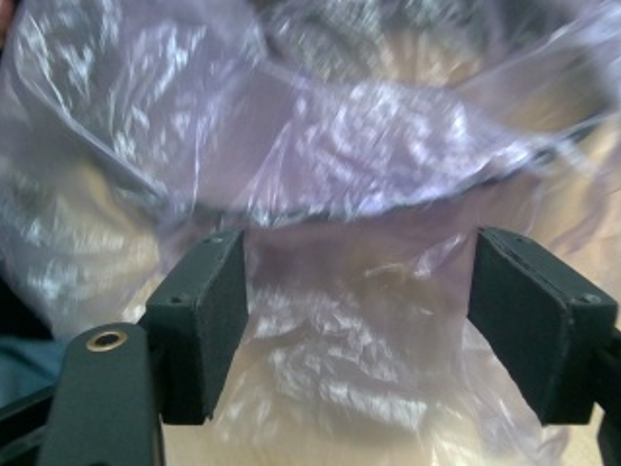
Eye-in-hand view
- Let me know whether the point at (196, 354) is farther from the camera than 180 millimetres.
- No
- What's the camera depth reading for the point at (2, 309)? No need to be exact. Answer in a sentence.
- Relative to the camera, the point at (2, 309) sits at a depth of 512 millimetres.
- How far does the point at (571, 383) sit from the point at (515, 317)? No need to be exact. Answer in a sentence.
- The straight-line distance between the point at (515, 317) and the point at (571, 383) is 17 millimetres.
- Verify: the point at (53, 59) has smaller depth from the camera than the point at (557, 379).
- No
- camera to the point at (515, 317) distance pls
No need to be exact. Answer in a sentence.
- In this image, the depth of the point at (515, 317) is roughly 85 millimetres.
